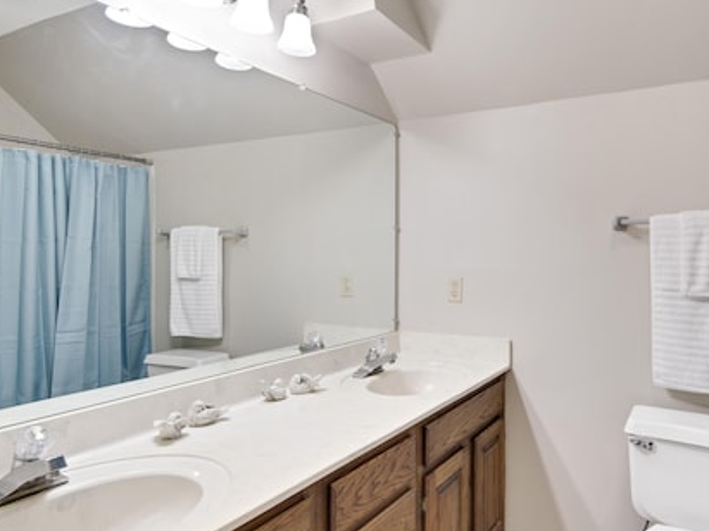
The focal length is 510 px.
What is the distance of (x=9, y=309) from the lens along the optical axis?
1260mm

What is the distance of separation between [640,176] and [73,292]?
1.84 meters

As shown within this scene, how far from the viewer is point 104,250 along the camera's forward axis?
1.44 m

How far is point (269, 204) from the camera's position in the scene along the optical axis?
193 cm

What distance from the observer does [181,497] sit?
3.67 feet

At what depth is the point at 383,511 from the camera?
1319 mm

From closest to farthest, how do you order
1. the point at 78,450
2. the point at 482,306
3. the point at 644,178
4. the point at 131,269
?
the point at 78,450 < the point at 131,269 < the point at 644,178 < the point at 482,306

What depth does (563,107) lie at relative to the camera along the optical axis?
77.1 inches

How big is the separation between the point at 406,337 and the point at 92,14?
161 centimetres

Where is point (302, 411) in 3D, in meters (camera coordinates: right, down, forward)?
(-0.14, 0.43, 1.53)

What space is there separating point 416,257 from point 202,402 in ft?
3.91

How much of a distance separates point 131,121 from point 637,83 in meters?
1.68

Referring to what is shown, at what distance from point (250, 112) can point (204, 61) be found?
23 cm

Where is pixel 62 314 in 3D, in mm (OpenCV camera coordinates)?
(-687, 122, 1350)

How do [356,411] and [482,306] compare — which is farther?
[482,306]

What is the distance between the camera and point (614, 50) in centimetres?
173

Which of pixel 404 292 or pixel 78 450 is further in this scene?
pixel 404 292

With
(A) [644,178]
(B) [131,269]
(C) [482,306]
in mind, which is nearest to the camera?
(B) [131,269]

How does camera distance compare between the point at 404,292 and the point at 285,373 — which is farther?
the point at 404,292

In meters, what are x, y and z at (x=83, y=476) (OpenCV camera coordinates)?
(-0.54, 0.43, 1.12)

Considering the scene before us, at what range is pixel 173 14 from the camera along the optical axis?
1.53 metres

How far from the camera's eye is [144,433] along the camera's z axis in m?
1.38

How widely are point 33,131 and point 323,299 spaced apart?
43.9 inches
